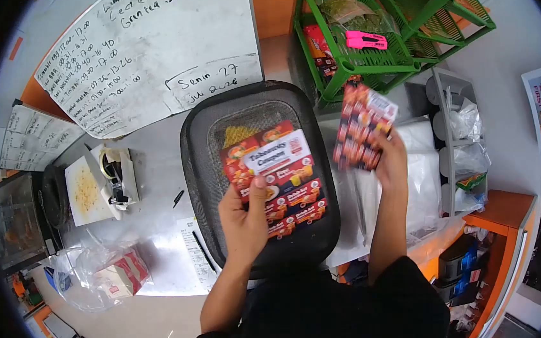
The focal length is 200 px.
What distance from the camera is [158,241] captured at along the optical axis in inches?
19.50

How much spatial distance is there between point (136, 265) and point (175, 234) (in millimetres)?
208

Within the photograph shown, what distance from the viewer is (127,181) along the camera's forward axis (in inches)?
17.67

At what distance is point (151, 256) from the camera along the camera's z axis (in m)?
0.494

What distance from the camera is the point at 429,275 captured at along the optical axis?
18.64 inches

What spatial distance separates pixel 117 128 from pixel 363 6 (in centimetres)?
73.8

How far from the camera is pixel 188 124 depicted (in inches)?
19.37

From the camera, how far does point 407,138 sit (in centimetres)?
46.9

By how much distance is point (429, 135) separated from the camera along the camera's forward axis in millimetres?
474

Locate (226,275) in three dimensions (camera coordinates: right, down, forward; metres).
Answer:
(-0.068, 0.157, 0.254)

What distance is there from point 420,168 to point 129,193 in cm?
84.3

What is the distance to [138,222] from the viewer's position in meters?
0.490

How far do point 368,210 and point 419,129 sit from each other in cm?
30.8

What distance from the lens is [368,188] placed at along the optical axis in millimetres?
481

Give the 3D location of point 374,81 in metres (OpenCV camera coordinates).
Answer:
(0.278, -0.238, 0.440)

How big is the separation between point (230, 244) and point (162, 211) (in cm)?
36.3

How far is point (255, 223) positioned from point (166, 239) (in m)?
0.414

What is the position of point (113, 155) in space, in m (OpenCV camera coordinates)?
(-0.434, -0.038, 0.410)
